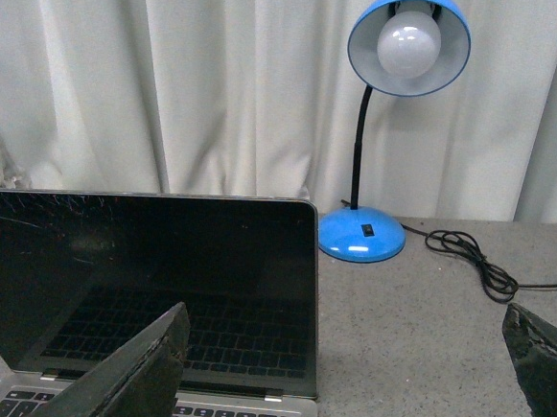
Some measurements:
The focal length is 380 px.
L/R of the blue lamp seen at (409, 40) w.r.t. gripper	right
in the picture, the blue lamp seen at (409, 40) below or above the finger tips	above
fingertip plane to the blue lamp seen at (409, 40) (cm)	31.6
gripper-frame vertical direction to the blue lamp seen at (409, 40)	up
